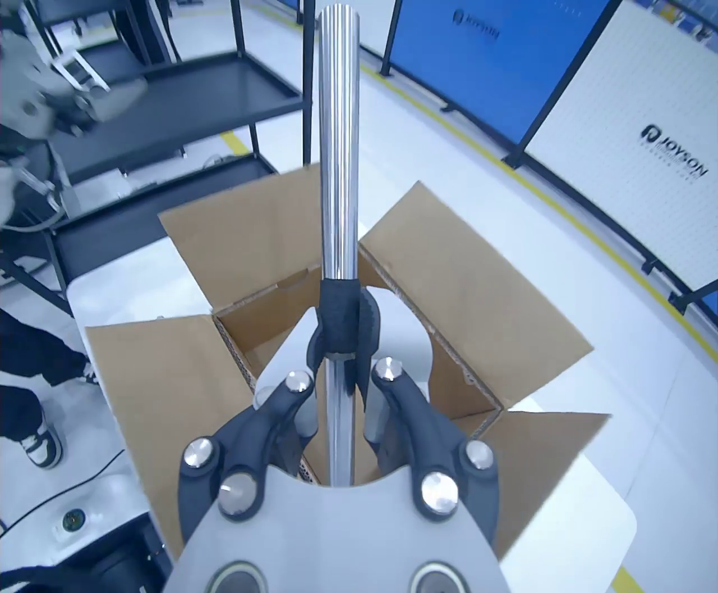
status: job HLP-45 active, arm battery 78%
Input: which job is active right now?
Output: HLP-45
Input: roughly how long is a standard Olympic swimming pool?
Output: 50 metres
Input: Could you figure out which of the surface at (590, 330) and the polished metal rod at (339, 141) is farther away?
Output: the surface at (590, 330)
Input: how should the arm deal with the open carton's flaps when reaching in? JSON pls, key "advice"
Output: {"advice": "Come in from above through the opening and avoid catching or bending the flaps."}
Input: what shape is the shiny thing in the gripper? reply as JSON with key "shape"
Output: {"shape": "long cylinder"}
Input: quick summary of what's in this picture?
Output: A gripper holds a polished metal rod over an open cardboard box on a white table, with a black shelf cart and Joyson-branded panels in the background.
